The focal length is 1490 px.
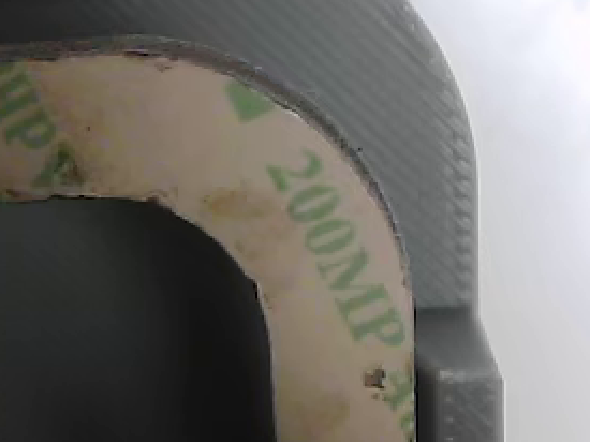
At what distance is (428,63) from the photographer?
149 mm

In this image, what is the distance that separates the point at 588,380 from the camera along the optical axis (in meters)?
0.205

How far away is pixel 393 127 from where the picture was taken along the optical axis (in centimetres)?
14.9

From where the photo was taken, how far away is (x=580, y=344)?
204 mm

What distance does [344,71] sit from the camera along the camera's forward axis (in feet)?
0.486

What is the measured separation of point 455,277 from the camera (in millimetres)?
152

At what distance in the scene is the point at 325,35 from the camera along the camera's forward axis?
0.485 feet

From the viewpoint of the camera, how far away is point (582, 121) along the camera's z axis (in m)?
0.197

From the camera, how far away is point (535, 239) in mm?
200
